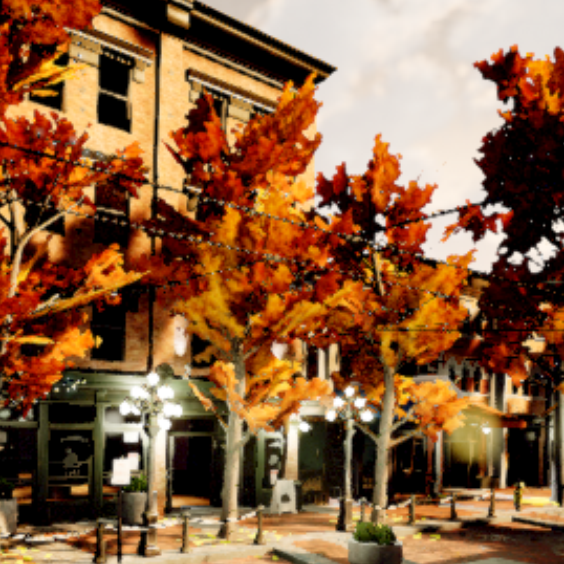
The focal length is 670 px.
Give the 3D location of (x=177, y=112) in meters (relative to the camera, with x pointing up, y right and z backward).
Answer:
(4.42, -2.93, -19.35)

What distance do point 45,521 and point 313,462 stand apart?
31.4 feet

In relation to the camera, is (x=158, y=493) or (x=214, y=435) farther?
(x=214, y=435)

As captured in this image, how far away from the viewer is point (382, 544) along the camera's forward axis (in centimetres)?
1234

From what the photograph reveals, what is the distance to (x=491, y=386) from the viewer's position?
102ft

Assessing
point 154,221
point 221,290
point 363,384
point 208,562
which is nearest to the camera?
point 208,562

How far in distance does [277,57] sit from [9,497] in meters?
15.0

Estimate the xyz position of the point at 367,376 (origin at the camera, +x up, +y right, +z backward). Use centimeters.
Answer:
(-289, 253, -2025)

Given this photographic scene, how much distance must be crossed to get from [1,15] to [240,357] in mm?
7996

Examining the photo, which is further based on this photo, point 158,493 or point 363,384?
point 363,384

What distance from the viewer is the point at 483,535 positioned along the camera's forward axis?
1762 cm

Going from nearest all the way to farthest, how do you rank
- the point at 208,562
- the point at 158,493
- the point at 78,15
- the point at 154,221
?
the point at 78,15
the point at 208,562
the point at 154,221
the point at 158,493

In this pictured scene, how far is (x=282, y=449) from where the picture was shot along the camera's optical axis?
20.7m

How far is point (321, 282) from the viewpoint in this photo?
1599 cm

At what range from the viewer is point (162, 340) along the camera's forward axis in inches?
705

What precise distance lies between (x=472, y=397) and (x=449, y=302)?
1307 cm

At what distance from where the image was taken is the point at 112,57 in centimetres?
1861

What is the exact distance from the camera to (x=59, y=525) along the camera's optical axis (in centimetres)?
1521

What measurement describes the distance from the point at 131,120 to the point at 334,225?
6466 mm

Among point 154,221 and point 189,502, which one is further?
point 189,502

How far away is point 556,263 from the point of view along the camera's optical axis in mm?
27263

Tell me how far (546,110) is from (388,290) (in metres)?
10.6

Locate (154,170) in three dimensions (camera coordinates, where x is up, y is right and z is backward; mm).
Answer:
(2847, -3497, -18775)
